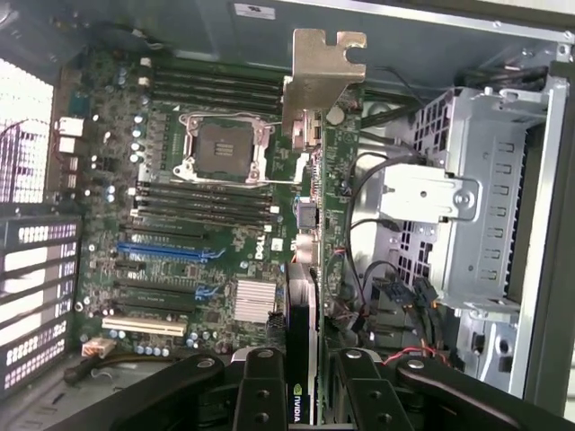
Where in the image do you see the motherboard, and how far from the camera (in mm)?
(181,233), 382 mm

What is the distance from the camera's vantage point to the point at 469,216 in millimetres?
310

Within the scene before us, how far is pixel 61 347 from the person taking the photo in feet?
1.202

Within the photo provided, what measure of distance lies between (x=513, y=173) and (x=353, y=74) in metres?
0.261

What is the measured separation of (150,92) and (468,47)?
11.93 inches

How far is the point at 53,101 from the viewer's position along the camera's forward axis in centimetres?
33.9

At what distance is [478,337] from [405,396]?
25.8 centimetres

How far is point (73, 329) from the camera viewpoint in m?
0.384

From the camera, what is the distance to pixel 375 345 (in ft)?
1.055

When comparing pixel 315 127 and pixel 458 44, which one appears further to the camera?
pixel 458 44

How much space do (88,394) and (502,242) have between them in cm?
39.5

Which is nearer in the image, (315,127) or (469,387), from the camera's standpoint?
(469,387)

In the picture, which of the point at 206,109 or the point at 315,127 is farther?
the point at 206,109

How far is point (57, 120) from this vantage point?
1.131ft

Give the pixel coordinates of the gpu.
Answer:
(314, 233)

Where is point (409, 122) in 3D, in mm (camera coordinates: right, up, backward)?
(140, 111, -404)

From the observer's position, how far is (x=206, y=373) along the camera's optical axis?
92 millimetres

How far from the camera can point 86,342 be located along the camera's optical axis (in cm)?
38.5

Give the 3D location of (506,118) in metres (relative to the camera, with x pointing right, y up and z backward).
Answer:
(0.185, 0.085, -0.294)
